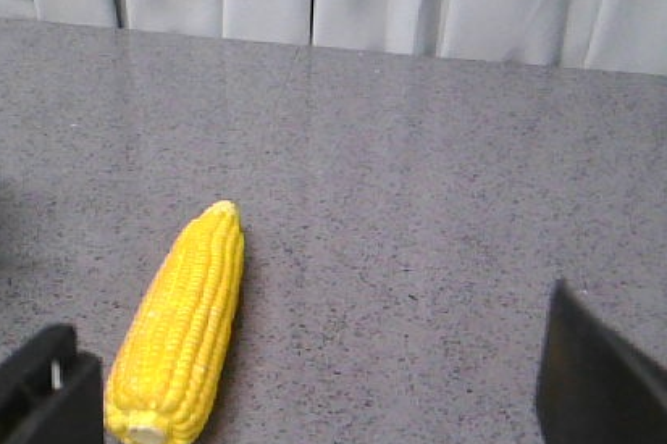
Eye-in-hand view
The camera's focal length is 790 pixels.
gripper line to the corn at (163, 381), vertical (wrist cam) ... 15.2 centimetres down
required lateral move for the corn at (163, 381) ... Left
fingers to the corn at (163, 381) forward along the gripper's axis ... 20.6 centimetres
